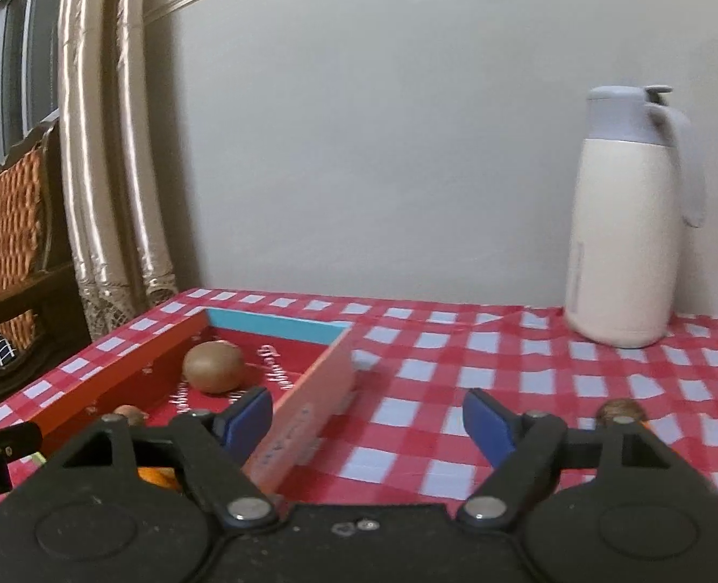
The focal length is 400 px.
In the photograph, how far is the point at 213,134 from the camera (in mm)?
604

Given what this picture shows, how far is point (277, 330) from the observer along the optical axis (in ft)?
1.197

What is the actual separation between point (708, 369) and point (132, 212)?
2.753 feet

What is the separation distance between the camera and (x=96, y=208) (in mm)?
557

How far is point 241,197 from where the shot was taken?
0.624 metres

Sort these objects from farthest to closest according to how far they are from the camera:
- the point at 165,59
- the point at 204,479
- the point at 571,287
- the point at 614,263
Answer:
the point at 165,59 > the point at 571,287 > the point at 614,263 > the point at 204,479

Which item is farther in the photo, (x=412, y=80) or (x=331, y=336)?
(x=412, y=80)

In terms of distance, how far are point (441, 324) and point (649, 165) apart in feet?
0.932

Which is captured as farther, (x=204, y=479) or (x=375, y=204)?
(x=375, y=204)

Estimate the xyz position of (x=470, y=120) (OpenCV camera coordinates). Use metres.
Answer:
(0.139, -0.217, 0.460)

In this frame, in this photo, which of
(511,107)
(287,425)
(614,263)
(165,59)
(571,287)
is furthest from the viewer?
(165,59)

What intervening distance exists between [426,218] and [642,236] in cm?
28.3

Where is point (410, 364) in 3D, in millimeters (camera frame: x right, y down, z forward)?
(49, 69, 375)

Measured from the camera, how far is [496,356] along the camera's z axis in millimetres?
371

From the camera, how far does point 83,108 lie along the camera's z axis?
501mm

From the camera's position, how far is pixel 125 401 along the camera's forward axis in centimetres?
29.5

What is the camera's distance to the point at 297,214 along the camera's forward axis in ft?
1.958

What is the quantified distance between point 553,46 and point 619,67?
89 millimetres

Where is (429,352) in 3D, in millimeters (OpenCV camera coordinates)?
(70, 61, 392)

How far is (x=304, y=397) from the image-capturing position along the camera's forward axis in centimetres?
26.2

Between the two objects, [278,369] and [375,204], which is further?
[375,204]

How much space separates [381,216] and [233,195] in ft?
0.845

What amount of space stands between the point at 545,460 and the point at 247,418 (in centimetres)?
8.2
